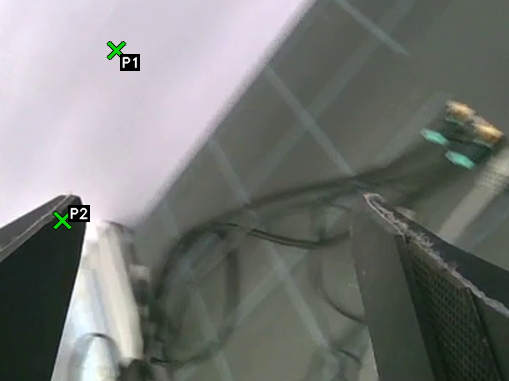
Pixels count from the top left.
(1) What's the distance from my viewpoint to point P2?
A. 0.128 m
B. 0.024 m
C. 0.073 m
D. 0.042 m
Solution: A
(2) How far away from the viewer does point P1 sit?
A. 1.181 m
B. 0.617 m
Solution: B
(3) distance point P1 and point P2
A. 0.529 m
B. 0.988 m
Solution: A
